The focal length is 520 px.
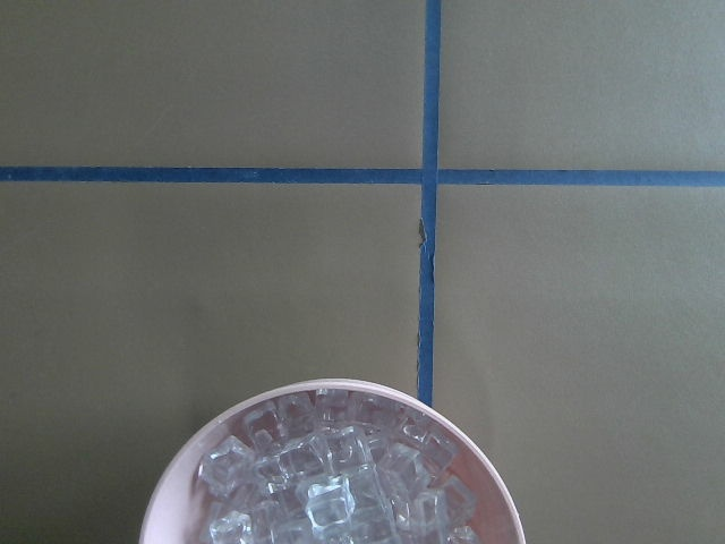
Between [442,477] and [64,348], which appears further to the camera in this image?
[64,348]

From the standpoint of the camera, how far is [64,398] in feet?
1.22

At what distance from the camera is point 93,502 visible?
37.6 cm

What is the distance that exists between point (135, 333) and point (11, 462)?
0.13 m

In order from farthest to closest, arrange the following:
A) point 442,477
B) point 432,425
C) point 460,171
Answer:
point 460,171 → point 442,477 → point 432,425

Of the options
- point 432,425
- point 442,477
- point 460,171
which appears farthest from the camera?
point 460,171

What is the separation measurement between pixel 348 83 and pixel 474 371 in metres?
0.21

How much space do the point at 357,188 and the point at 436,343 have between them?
120 millimetres

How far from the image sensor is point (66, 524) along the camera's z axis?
37.7 centimetres

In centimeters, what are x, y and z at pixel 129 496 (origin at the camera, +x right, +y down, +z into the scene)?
(-16.8, 16.2, 37.5)

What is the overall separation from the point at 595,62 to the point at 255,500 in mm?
356

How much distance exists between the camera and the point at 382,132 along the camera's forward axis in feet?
1.17

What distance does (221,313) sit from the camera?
0.37m

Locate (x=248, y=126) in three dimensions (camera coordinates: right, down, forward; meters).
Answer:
(-0.079, -0.099, 0.359)

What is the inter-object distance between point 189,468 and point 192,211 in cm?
16.8

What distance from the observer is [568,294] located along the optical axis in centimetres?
35.9

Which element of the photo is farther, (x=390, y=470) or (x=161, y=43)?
(x=161, y=43)

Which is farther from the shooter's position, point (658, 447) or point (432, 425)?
point (658, 447)

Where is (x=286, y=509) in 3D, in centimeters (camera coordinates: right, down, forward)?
(-4.7, 14.3, 31.3)

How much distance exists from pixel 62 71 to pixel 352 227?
0.745 ft

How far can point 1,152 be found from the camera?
1.195 ft

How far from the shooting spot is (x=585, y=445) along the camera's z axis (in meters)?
0.36

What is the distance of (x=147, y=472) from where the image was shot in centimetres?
37.3
